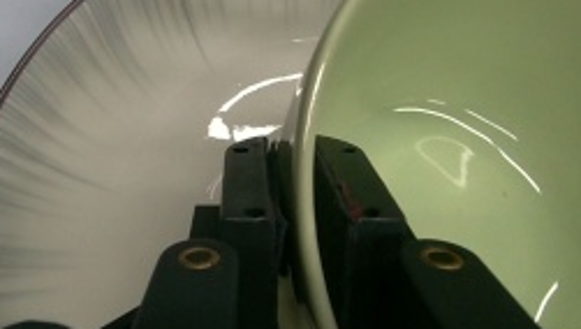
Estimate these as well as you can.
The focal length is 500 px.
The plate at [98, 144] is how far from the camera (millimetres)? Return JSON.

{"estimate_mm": 124}

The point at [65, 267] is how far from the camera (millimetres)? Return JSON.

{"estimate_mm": 118}

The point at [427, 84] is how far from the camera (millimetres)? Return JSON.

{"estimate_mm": 152}

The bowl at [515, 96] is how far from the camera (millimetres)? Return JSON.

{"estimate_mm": 155}

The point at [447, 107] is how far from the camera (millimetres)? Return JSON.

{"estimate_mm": 162}

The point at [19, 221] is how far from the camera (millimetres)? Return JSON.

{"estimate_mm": 108}

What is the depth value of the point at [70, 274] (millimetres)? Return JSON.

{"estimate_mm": 118}

